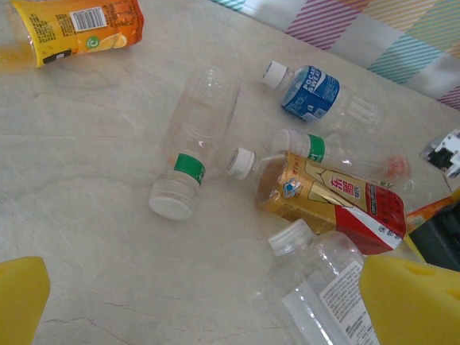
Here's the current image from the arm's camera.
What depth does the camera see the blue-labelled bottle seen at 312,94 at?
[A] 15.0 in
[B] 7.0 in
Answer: A
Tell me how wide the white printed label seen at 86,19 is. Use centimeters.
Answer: 2.0 cm
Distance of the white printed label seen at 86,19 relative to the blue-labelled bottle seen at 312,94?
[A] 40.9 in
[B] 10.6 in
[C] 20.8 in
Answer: B
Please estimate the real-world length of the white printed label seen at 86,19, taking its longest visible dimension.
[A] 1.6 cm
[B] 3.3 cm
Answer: B
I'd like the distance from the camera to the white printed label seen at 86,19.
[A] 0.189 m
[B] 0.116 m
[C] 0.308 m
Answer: C
